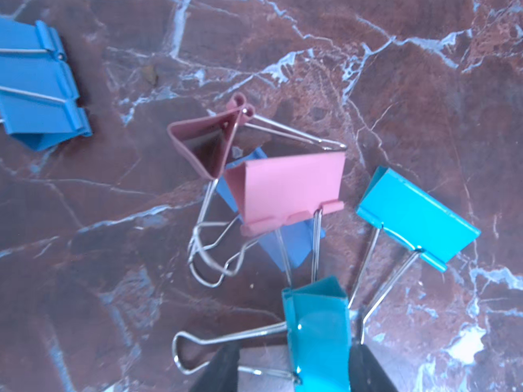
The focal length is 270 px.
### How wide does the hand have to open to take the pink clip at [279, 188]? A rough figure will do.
About 27 millimetres.

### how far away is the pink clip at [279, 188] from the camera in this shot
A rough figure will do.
It's 101 millimetres away.

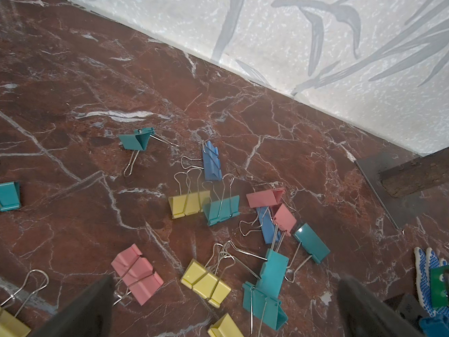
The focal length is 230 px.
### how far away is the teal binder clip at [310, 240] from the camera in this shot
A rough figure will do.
It's 335 millimetres away.

